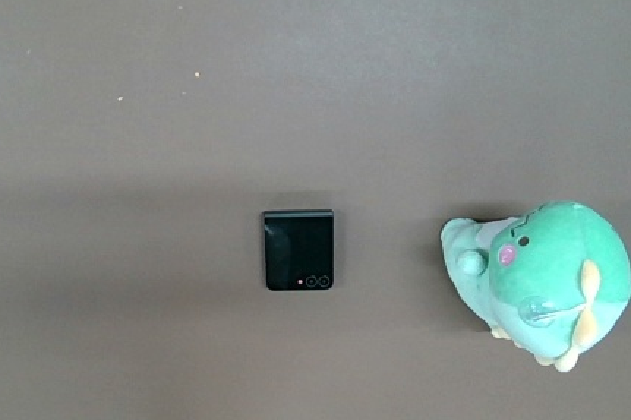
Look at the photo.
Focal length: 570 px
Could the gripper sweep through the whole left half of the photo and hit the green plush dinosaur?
No.

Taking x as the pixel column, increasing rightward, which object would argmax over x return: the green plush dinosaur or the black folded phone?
The green plush dinosaur.

